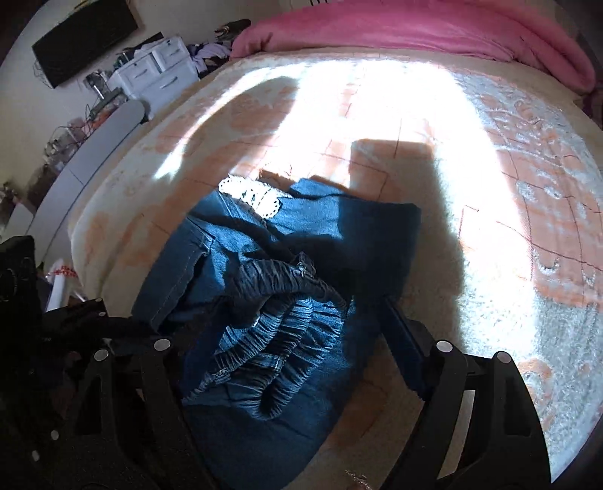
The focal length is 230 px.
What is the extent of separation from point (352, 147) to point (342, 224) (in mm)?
121

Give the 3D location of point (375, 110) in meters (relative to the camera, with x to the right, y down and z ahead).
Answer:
(0.099, -0.175, 0.267)

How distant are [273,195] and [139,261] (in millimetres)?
194

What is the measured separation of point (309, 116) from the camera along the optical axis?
294 millimetres

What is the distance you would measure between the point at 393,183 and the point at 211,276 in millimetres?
170

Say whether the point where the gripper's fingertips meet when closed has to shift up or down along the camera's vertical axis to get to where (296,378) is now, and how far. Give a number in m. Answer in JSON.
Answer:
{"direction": "down", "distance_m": 0.040}

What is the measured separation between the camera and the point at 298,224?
0.168m

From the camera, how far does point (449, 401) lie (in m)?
0.044

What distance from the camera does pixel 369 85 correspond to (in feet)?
1.029

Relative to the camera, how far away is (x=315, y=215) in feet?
0.549

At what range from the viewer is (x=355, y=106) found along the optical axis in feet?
0.928

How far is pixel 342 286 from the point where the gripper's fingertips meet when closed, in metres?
0.027

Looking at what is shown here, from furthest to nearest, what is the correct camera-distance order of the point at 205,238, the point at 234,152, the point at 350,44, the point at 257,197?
the point at 350,44, the point at 234,152, the point at 257,197, the point at 205,238

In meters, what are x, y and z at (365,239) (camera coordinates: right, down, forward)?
(0.042, 0.000, 0.149)

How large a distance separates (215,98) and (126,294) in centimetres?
49.1

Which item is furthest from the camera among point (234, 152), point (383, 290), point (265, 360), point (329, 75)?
point (329, 75)

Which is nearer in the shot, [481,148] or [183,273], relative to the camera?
[183,273]

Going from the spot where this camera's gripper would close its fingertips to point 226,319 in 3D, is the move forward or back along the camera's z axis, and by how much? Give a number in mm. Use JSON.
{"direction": "back", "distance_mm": 24}

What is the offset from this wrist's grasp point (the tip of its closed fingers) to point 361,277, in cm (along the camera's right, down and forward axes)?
(3.6, -1.4, 1.0)

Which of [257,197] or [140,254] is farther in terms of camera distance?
[140,254]

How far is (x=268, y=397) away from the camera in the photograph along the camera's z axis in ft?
0.357

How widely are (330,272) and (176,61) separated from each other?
1804 mm

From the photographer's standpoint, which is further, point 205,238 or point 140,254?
point 140,254

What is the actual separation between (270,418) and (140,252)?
0.245 metres

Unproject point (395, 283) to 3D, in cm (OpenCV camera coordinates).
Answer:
(5.9, 2.7, 13.6)

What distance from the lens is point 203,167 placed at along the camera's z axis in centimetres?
29.6

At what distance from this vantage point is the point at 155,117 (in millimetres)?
609
